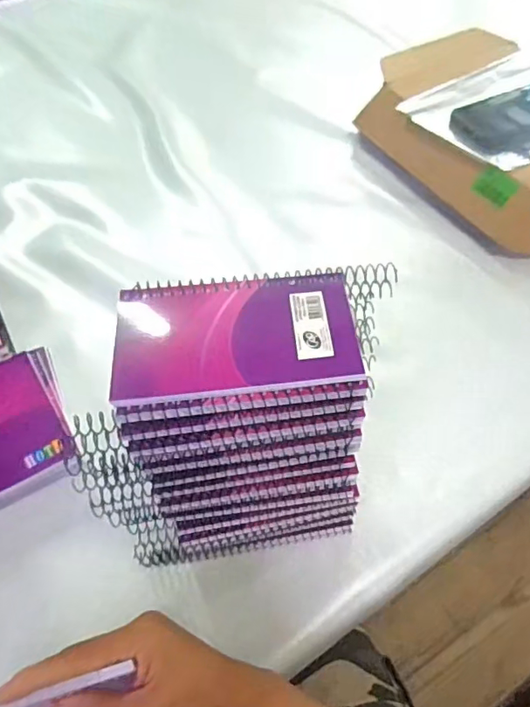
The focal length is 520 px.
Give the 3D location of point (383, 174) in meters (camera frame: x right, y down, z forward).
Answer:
(0.154, -0.224, 0.696)

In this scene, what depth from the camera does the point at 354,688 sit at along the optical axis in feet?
1.512

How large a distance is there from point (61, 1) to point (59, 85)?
24.6cm

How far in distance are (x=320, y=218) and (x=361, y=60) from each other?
1.337 feet

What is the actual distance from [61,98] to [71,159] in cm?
14.3

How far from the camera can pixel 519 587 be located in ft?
3.043

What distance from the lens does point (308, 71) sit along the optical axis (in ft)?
3.053

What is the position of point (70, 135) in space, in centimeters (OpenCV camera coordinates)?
(-28.7, -31.6, 85.4)

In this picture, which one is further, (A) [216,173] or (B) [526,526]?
(B) [526,526]

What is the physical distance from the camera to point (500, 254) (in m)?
0.596

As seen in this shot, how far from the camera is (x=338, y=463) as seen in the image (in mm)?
324

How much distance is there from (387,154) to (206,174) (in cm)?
24.0

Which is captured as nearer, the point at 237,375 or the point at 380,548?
the point at 237,375

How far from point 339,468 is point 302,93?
0.751 m

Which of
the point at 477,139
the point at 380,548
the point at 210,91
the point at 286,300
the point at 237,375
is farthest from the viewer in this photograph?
the point at 210,91

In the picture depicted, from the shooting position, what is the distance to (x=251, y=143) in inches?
30.99

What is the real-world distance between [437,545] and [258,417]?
0.214 m

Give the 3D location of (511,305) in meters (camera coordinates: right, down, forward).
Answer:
(0.265, -0.049, 0.554)

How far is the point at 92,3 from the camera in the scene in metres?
1.044

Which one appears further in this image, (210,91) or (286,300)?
(210,91)

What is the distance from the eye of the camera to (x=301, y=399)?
26.5 centimetres

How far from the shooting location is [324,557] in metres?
0.378

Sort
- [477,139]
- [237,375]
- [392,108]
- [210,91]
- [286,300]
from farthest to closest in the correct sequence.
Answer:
[210,91]
[392,108]
[477,139]
[286,300]
[237,375]
